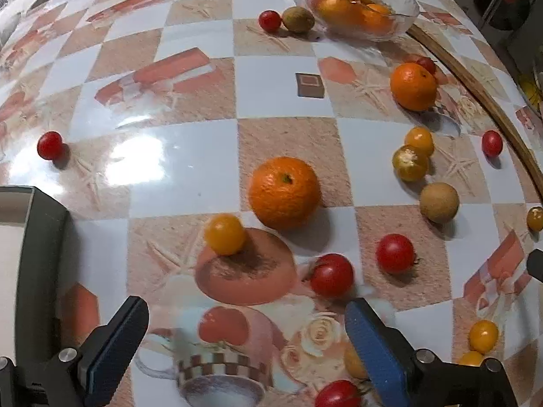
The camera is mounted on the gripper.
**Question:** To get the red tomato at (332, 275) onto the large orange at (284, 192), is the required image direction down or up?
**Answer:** Up

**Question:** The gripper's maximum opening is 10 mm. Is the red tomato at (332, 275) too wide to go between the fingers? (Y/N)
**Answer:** Y

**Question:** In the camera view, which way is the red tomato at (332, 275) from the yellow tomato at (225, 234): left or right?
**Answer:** Right

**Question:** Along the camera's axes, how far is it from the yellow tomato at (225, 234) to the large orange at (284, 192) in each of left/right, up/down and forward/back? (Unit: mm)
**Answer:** Right by 27 mm / up by 19 mm / back by 8 mm

